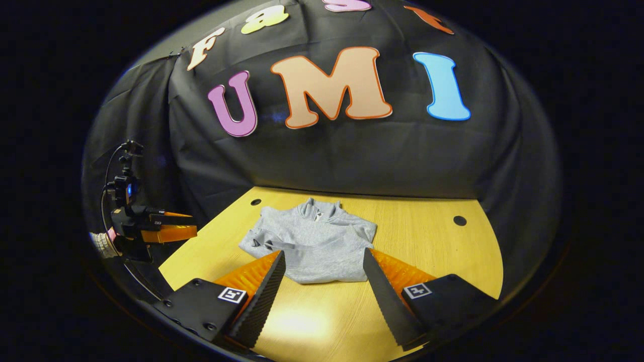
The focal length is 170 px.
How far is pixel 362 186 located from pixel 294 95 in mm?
461

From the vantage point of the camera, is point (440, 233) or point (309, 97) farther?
point (309, 97)

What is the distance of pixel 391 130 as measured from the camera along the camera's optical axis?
48.7cm

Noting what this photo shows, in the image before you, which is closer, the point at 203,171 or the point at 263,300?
the point at 263,300

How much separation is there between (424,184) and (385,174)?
0.536ft

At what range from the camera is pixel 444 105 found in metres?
0.388

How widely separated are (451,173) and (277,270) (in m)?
0.678

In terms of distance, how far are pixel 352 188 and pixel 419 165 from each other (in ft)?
0.914

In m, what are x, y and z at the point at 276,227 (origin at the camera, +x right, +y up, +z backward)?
(-0.137, -0.142, -0.455)

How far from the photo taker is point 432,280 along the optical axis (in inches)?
2.49

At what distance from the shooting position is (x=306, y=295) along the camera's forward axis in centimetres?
28.5

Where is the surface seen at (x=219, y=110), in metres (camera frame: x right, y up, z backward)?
(-0.462, 0.378, -0.536)

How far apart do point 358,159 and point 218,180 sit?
72.3 cm

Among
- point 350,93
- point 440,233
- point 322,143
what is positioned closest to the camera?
point 440,233

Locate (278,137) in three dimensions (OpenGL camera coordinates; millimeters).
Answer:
(-170, 212, -585)

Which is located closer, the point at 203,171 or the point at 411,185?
the point at 411,185

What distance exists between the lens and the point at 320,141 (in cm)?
56.4

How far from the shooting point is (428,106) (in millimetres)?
410

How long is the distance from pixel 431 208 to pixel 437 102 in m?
0.442

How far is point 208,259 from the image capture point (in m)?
0.379

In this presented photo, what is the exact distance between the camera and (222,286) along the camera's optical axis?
0.204ft

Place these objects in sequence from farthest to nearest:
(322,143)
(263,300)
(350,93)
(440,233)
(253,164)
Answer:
(253,164)
(322,143)
(350,93)
(440,233)
(263,300)

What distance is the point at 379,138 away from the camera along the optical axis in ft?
1.665
